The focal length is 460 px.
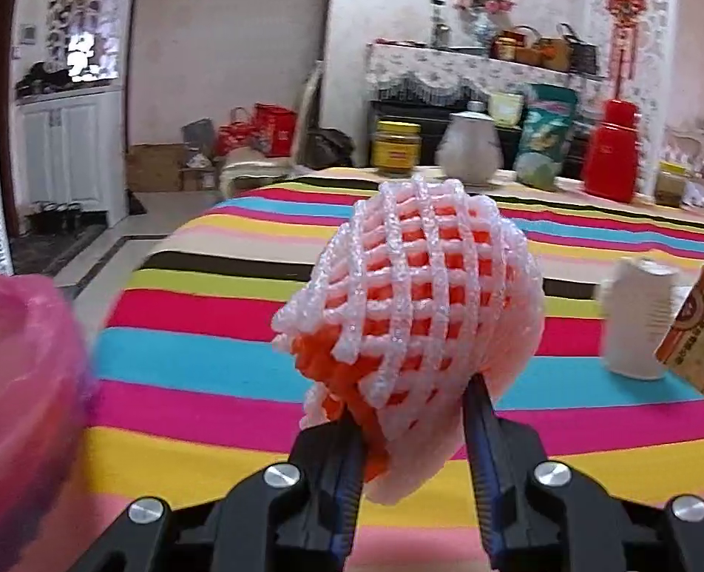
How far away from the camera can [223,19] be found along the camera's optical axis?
3350mm

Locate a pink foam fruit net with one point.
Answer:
[412,310]

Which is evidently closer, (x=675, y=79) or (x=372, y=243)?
(x=372, y=243)

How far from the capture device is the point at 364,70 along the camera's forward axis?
2609 millimetres

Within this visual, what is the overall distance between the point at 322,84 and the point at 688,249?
2508 mm

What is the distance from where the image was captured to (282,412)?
25.2 cm

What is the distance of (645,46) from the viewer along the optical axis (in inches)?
79.32

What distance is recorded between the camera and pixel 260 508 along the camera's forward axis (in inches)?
2.78

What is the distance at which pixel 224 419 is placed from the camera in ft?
0.801

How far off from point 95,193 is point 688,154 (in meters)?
4.474

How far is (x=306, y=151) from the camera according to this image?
8.781 feet

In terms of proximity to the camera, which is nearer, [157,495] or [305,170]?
[157,495]

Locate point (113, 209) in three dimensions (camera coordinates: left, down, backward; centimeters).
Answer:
(173.4, -53.3, -293.7)

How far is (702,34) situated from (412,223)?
14.220 feet

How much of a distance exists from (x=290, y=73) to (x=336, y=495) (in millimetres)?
3979

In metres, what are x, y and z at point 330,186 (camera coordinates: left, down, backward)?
(0.039, -0.170, -0.769)

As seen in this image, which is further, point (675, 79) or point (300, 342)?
point (675, 79)

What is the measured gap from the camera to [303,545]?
0.066 m
